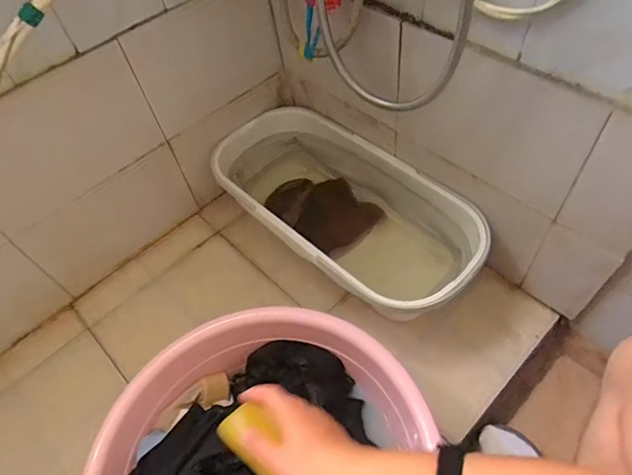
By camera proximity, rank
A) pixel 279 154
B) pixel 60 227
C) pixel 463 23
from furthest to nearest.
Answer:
pixel 279 154 → pixel 60 227 → pixel 463 23

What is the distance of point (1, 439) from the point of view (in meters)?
0.747

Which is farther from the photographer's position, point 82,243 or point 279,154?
point 279,154

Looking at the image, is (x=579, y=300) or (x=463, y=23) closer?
(x=463, y=23)

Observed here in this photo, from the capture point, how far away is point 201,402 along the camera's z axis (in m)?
0.636

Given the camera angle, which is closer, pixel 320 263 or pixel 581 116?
pixel 581 116

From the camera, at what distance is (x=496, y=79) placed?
1.888 ft

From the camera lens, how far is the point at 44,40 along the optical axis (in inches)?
24.42

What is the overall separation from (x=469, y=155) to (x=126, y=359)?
2.176ft

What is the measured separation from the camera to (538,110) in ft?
1.802

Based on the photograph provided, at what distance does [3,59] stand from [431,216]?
2.153 ft

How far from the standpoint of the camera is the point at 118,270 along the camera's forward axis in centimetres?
92.2

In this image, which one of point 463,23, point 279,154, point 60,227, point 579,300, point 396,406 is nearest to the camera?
point 463,23

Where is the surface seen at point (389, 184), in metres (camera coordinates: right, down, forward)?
(0.141, -0.100, 0.865)

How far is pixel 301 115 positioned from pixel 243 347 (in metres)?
0.482

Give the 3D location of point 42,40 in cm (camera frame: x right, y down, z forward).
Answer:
(-36.1, -26.0, 61.8)

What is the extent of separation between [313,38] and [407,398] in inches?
20.90

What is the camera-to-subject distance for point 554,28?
19.60 inches

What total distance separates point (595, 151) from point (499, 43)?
170 millimetres

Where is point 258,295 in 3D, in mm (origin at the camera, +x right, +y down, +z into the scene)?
(-107, 108, 853)

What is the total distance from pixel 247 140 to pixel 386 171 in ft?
0.986

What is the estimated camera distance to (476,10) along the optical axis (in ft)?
1.727

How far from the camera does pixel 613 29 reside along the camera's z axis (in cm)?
46.1
